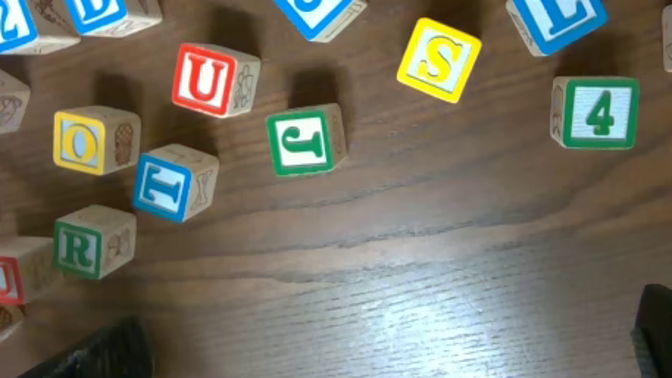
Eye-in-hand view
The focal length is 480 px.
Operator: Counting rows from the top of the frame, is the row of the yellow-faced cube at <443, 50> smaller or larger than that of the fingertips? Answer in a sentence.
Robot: The row number is smaller for the yellow-faced cube at <443, 50>.
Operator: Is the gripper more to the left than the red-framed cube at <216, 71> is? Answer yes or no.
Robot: No.
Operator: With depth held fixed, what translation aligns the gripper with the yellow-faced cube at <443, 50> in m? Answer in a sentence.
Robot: Aligning the claw with the yellow-faced cube at <443, 50> in the tool frame takes 0.028 meters right and 0.030 meters up.
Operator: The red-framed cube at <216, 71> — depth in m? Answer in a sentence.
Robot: The red-framed cube at <216, 71> is at a depth of 0.228 meters.
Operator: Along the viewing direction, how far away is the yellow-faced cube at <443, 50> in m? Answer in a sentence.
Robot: The distance from the camera to the yellow-faced cube at <443, 50> is 0.209 meters.
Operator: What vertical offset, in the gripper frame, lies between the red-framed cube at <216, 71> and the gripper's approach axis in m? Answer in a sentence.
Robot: The gripper-frame vertical offset from the gripper line to the red-framed cube at <216, 71> comes out to 0.017 meters up.
